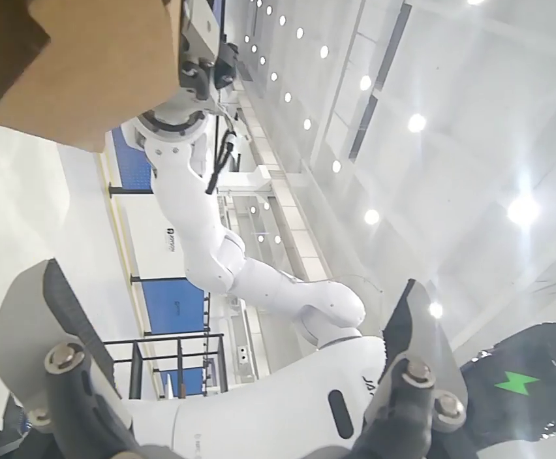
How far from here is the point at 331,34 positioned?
6346mm

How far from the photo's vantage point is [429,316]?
0.325 feet

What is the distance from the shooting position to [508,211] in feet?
13.212

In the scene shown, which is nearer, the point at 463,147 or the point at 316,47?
the point at 463,147

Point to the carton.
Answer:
(41, 15)

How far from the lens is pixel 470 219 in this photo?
4.407 m

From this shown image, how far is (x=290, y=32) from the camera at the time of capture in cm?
735.4

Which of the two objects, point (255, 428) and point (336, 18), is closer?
point (255, 428)

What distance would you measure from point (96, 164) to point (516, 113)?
15.282 feet

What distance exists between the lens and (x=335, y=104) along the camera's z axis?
6501 millimetres

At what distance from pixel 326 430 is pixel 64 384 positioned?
45.5cm

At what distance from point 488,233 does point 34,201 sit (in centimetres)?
487.5

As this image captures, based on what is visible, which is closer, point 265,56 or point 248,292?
point 248,292

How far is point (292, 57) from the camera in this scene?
7392 millimetres

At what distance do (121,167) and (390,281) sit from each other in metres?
4.539

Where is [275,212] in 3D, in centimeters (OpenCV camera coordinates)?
(-6.0, -37.8, 732.0)

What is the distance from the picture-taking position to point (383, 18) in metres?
5.324

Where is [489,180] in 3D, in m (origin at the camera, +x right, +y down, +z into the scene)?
(2.654, -0.607, 4.191)
